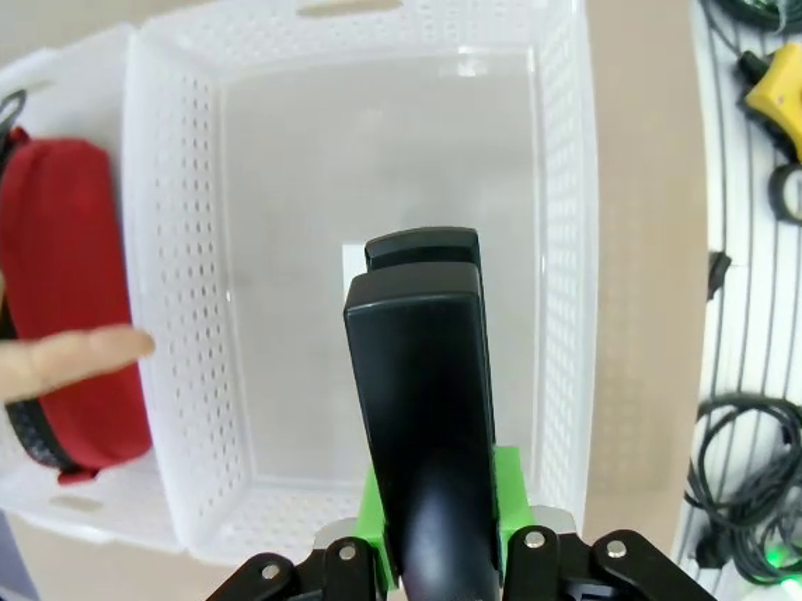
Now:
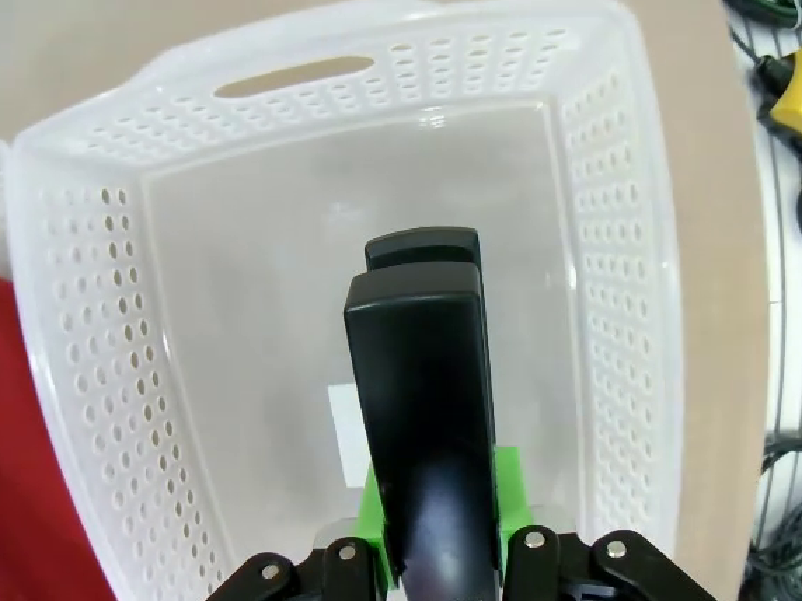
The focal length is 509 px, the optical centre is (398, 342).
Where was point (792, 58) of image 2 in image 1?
[773, 55]
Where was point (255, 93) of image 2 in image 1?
[321, 19]
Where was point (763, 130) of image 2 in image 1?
[740, 115]
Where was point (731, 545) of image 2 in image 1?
[675, 446]
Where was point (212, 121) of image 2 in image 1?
[287, 37]
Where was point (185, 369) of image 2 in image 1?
[232, 225]
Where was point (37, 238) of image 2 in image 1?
[145, 97]
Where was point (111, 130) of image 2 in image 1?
[213, 31]
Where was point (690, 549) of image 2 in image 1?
[636, 440]
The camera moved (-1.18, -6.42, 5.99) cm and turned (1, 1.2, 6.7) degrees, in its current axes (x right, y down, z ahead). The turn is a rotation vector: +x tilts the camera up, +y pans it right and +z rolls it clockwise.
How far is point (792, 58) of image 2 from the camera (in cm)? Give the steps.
In image 1: (773, 55)
Lens distortion: too large to triangulate
Estimated depth ≈ 25.6 cm
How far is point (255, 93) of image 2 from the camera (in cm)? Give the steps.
In image 1: (321, 19)
Lens distortion: too large to triangulate
Estimated depth ≈ 15.7 cm
